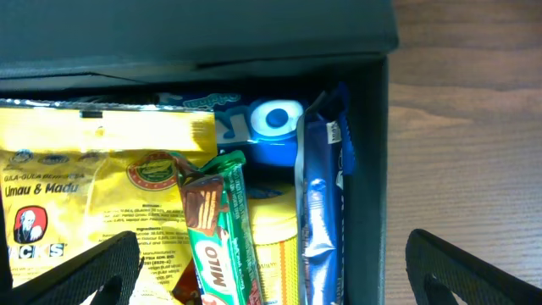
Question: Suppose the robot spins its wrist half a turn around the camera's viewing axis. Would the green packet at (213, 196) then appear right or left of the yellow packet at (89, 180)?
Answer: left

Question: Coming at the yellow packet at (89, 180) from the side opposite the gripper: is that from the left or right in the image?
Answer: left

